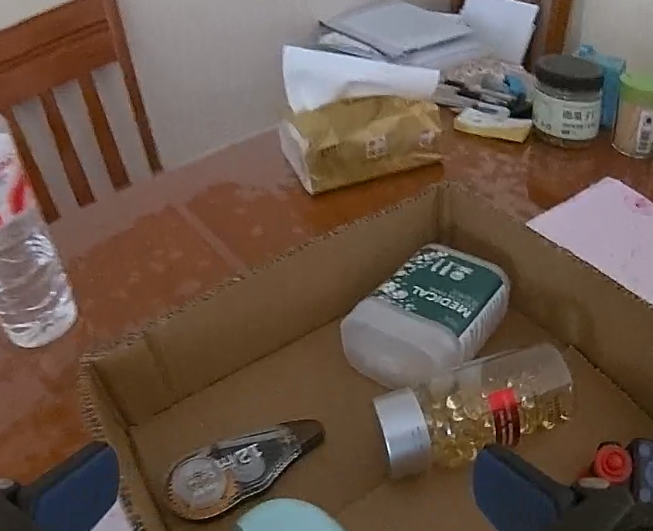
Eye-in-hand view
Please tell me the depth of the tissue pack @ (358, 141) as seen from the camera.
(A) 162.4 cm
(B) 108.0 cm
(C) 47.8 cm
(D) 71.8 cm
(C) 47.8 cm
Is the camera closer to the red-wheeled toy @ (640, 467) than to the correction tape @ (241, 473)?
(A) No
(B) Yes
(B) Yes
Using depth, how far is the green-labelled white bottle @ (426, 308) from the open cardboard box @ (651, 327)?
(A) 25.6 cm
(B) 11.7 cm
(B) 11.7 cm
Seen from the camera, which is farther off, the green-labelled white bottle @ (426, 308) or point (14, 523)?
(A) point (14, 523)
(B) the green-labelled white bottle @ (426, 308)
(B) the green-labelled white bottle @ (426, 308)
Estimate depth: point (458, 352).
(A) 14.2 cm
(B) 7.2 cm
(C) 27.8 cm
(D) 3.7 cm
(C) 27.8 cm
